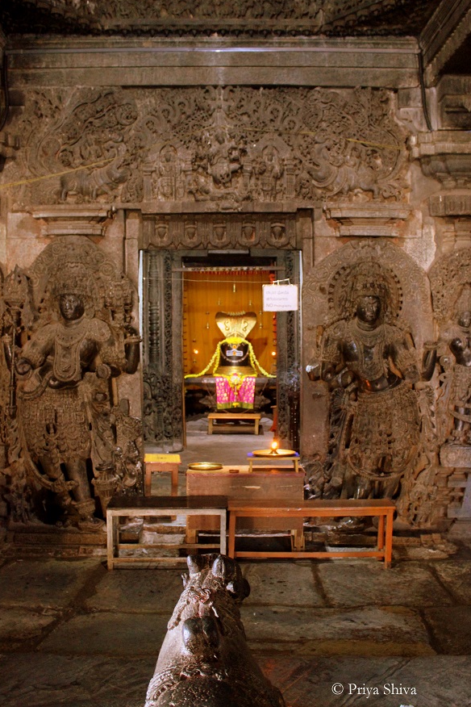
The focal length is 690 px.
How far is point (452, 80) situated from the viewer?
636 cm

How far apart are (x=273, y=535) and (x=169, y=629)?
3.72 m

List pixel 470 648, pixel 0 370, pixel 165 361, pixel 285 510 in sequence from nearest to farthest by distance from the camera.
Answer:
1. pixel 470 648
2. pixel 285 510
3. pixel 0 370
4. pixel 165 361

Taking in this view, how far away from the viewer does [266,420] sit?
14.5 meters

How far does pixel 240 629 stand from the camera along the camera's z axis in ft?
8.93

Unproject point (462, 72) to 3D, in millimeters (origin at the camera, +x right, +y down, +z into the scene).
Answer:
(2069, -2561, 6329)

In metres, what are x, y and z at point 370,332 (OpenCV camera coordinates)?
(1.23, -0.19, 6.33)

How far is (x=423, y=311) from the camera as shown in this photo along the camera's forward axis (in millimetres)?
6454

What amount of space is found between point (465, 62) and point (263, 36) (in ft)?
6.04

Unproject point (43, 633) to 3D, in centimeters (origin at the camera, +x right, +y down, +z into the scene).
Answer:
(-121, 177, 441)

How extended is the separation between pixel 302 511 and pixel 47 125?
165 inches

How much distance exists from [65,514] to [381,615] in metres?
3.07

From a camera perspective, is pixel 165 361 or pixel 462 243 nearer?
pixel 462 243

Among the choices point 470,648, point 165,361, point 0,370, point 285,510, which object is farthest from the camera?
point 165,361

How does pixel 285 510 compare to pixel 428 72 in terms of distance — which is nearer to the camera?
pixel 285 510

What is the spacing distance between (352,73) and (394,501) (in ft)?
13.2

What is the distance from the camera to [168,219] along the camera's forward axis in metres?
6.62

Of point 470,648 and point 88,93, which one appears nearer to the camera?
point 470,648

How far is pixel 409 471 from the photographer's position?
639 centimetres

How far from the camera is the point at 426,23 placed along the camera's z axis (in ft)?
20.4

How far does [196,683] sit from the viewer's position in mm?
2286

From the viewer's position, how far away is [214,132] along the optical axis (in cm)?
648

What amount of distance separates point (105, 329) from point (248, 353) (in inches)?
310
